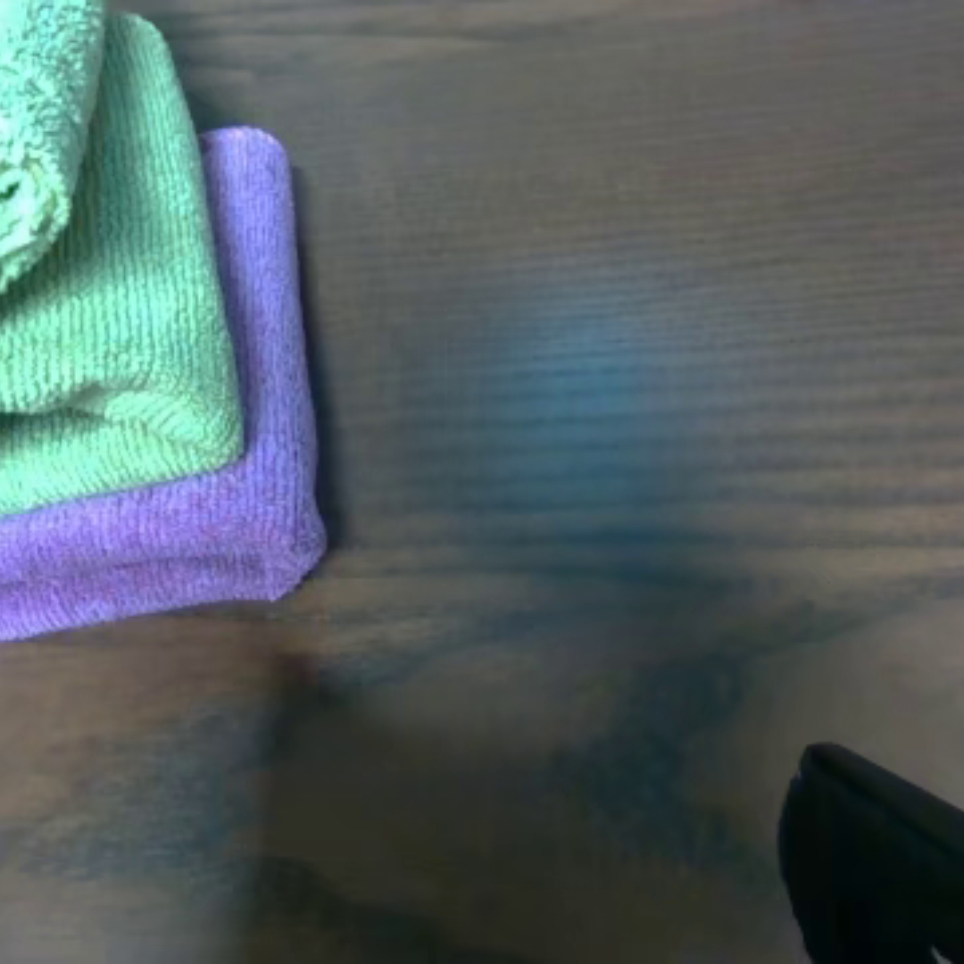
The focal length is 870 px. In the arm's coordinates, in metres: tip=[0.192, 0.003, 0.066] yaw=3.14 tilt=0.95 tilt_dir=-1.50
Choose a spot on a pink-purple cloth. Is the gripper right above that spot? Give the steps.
Pink-purple cloth: pixel (210, 536)
Going straight down, the gripper lands at: (406, 855)
Gap right in the image ≈ -0.036 m
Gap up in the image ≈ 0.055 m
Image right, in the arm's axes = (cos(yaw), sin(yaw)) = (cos(3.14), sin(3.14)) = (-1.000, 0.002)
Image up, in the arm's axes = (-sin(yaw), cos(yaw)) = (-0.002, -1.000)
Move = gap right × image right + gap up × image up = -0.036 × (-1.000, 0.002) + 0.055 × (-0.002, -1.000) = (0.036, -0.055) m
New position = tip + move = (0.192, 0.003) + (0.036, -0.055) = (0.228, -0.052) m
Distance to move = √(0.036² + (-0.055)²) = 0.066 m
Lined up (within 0.02 m)? 0.066 ≥ 0.02, so no
